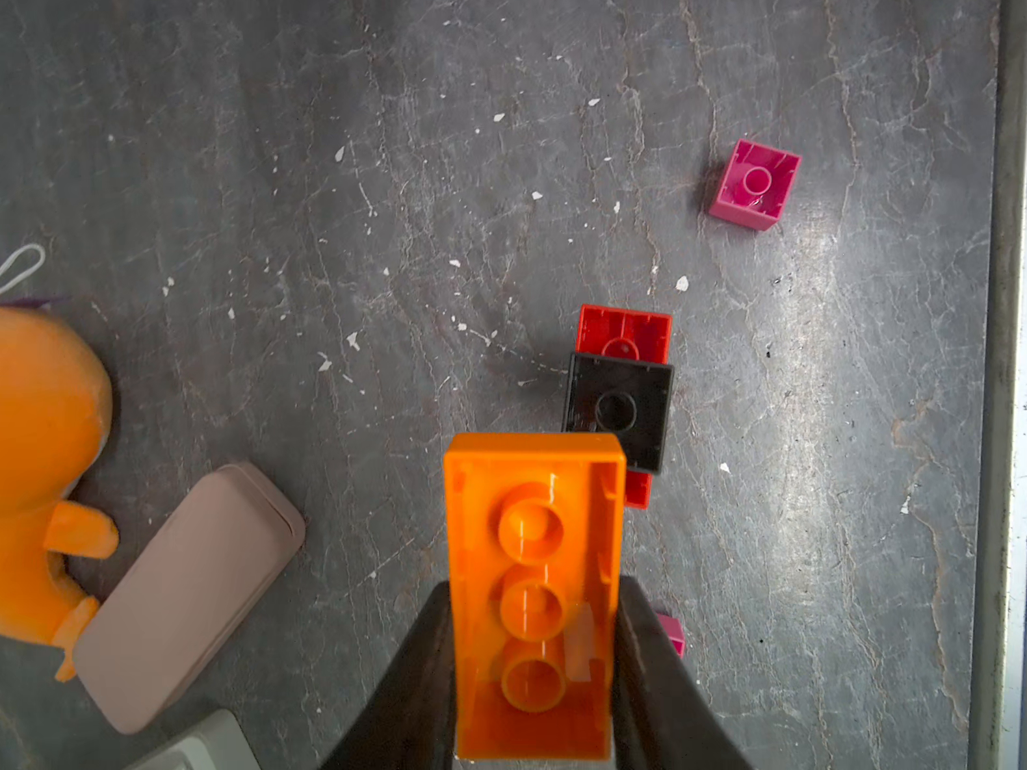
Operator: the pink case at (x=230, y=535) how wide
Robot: 0.071 metres.
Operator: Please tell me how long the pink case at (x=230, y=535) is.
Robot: 0.164 metres.
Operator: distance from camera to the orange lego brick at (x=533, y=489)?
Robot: 0.077 metres.
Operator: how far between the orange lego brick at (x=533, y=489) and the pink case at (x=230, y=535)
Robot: 0.263 metres.
